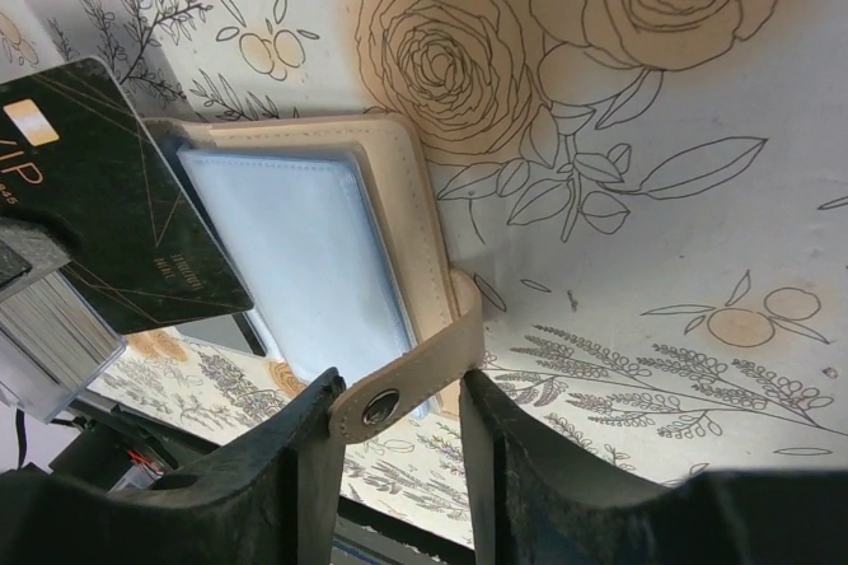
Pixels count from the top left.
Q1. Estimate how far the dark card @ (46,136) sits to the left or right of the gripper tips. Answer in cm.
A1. 9.2 left

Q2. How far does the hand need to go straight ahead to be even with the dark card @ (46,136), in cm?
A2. 4.3

